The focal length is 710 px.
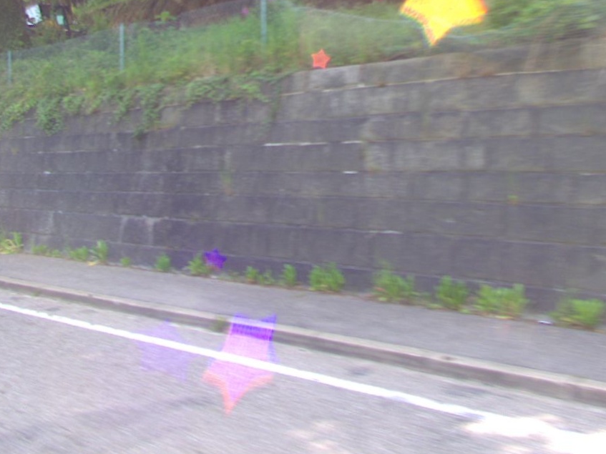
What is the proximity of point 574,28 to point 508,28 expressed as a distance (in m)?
1.04

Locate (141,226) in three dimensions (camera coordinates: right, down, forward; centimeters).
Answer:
(-219, -1, 959)

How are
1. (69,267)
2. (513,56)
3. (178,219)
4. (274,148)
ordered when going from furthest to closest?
(69,267) > (178,219) > (274,148) > (513,56)

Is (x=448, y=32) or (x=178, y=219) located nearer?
(x=448, y=32)

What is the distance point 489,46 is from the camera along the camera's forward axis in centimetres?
687

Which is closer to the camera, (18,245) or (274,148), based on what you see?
(274,148)

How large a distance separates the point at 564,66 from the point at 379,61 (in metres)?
2.06

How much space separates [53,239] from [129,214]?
186 centimetres

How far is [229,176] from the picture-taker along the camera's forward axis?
28.6ft

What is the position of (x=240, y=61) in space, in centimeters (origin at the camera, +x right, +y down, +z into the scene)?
(-79, -204, 888)

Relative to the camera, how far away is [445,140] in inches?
276

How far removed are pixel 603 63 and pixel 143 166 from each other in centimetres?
600

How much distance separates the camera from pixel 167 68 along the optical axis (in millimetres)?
10348

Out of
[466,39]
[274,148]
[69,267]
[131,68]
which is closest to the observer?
[466,39]

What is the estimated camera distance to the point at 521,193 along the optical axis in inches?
254

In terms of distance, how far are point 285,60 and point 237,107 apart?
82 centimetres

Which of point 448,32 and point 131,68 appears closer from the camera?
point 448,32

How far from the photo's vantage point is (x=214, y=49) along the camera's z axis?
9857 mm

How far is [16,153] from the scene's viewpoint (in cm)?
1191

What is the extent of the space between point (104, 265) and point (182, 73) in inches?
110

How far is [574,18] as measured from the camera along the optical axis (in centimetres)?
638

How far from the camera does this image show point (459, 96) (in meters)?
6.94

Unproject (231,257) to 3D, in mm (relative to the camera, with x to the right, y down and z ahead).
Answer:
(-851, 339, 8500)
